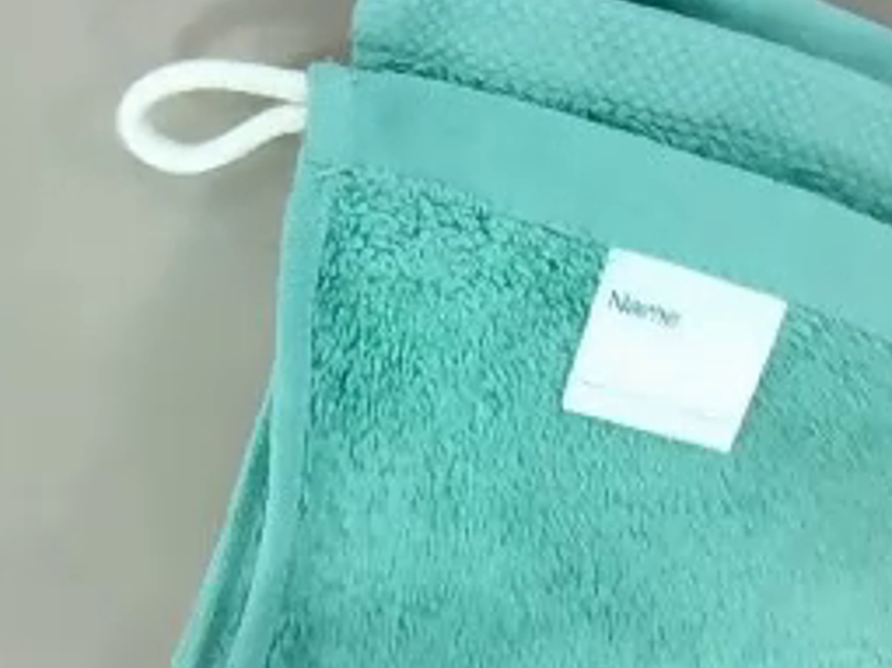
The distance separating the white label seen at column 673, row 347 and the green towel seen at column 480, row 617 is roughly 6.2 cm.
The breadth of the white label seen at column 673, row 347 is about 3.0 cm.
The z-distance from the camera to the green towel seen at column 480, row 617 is 22.4 cm.
